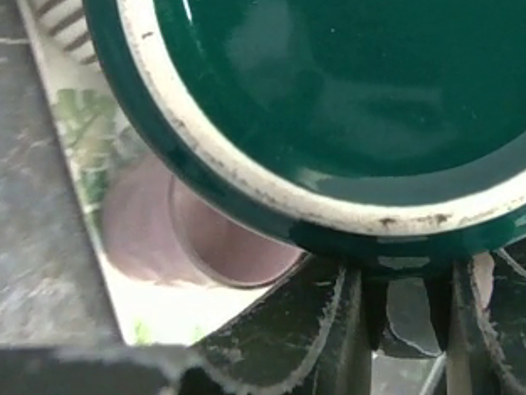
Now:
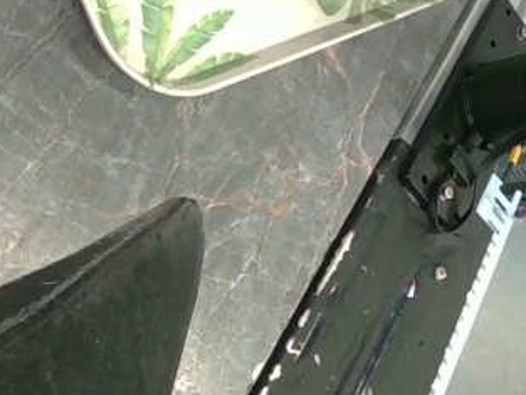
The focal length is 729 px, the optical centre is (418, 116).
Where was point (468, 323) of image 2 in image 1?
out of view
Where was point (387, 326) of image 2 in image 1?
out of view
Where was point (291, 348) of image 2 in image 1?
out of view
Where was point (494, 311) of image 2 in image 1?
out of view
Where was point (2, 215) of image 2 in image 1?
out of view
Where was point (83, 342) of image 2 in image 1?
on the gripper
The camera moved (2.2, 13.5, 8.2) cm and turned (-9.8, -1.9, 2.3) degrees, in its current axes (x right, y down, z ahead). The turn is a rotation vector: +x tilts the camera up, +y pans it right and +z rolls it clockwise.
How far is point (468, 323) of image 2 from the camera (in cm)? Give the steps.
In image 1: out of view, so can't triangulate
Depth by eye ≈ 50.5 cm
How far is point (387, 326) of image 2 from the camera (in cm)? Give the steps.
In image 1: out of view, so can't triangulate
Depth by eye ≈ 45.0 cm
